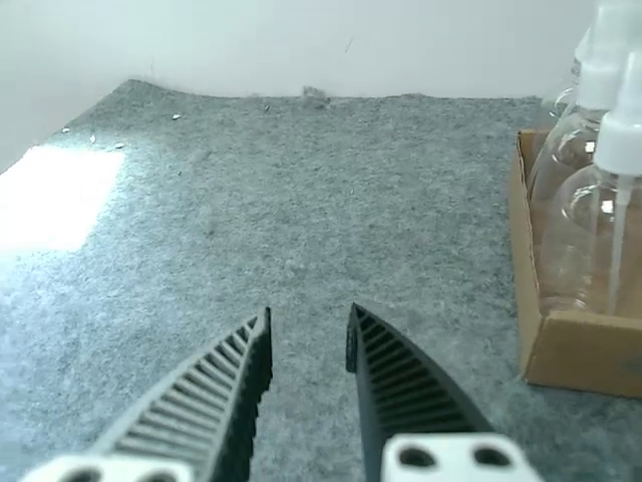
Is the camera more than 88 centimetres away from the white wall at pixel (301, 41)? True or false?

False

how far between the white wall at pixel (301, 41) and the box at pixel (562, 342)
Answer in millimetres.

My estimate is 400 millimetres.

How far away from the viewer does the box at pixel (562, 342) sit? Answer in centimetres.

Looks like 19.2 centimetres.

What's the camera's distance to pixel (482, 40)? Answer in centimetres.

Pixel (482, 40) sits about 41.9 centimetres away.

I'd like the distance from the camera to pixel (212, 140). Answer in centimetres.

47.7 centimetres.

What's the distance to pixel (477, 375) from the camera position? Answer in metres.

0.235 metres.

